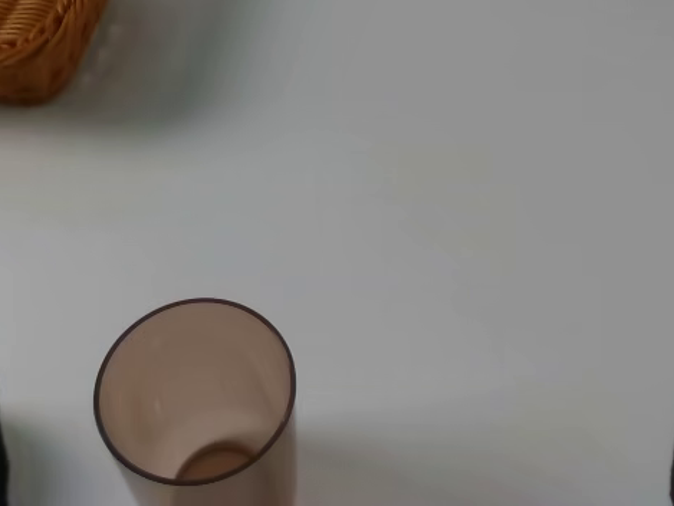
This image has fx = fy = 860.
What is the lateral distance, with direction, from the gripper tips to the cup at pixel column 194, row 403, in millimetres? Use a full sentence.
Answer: The TCP must translate sideways to align with the cup at pixel column 194, row 403, by 48 millimetres left.
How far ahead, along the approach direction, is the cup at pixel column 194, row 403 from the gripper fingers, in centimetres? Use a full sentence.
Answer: The gripper's remaining advance to be level with the cup at pixel column 194, row 403 is 19 centimetres.
